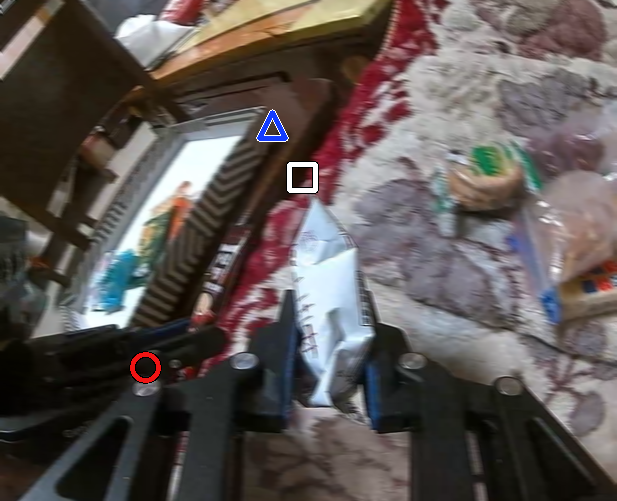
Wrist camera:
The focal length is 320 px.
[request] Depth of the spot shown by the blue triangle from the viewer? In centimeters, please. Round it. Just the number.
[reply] 32
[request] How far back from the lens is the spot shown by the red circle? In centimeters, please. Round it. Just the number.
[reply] 13
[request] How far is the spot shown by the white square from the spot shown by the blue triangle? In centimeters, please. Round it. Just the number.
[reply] 7
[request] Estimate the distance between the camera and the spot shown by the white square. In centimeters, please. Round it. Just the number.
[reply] 31
